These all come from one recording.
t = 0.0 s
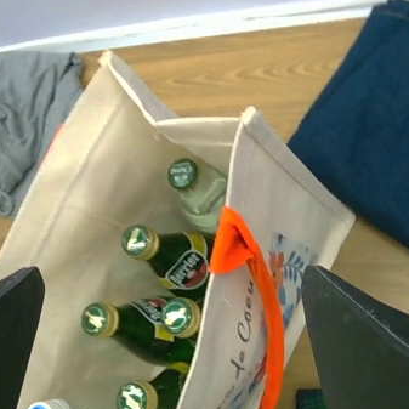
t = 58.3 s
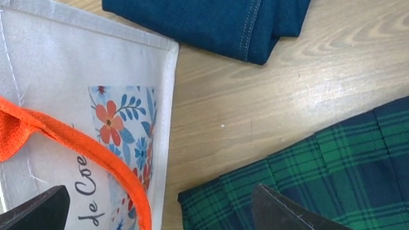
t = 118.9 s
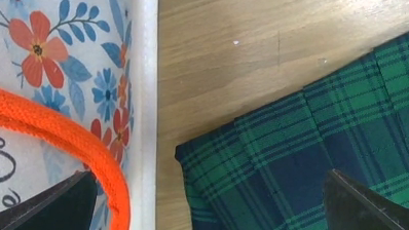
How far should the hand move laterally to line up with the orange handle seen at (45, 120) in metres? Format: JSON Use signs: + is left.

{"left_m": 0.069}

